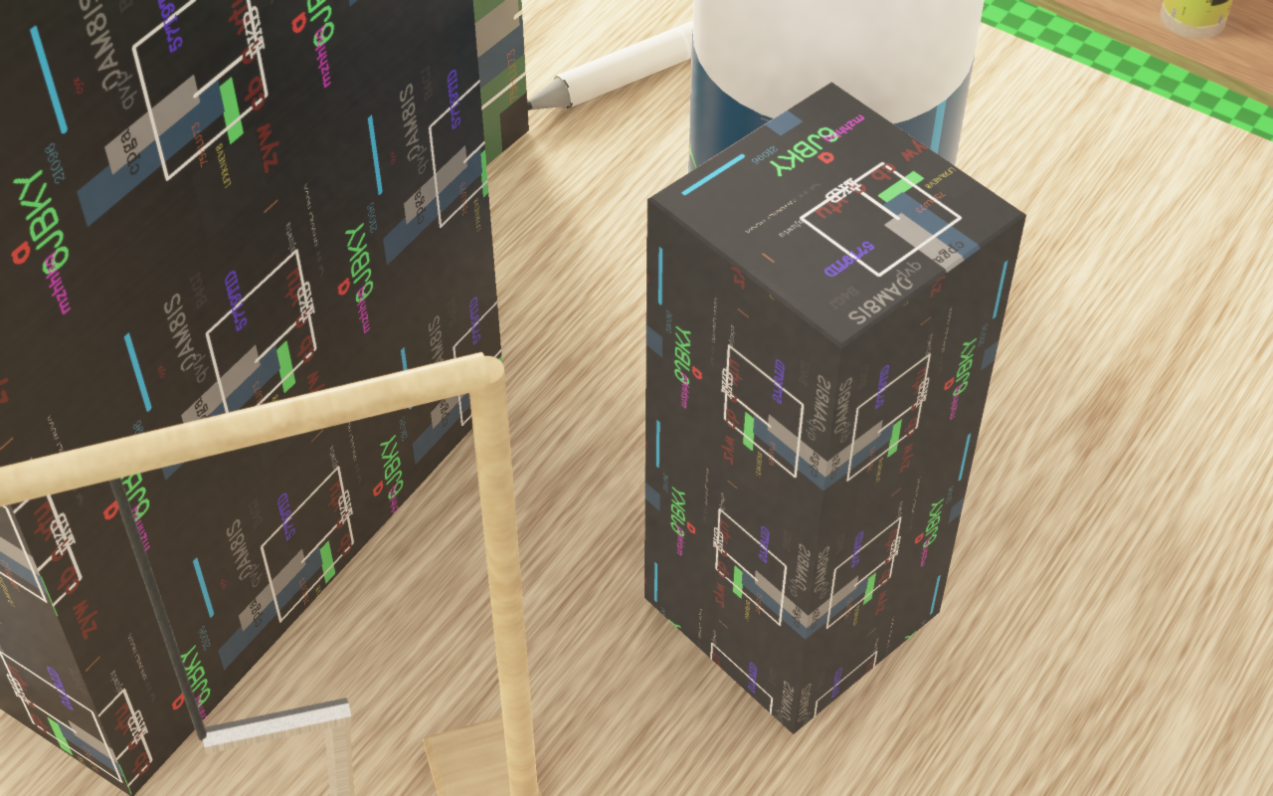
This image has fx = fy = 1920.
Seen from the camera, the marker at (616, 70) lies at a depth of 32 in.
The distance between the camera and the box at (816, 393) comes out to 19 in.
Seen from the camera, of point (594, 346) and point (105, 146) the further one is point (594, 346).
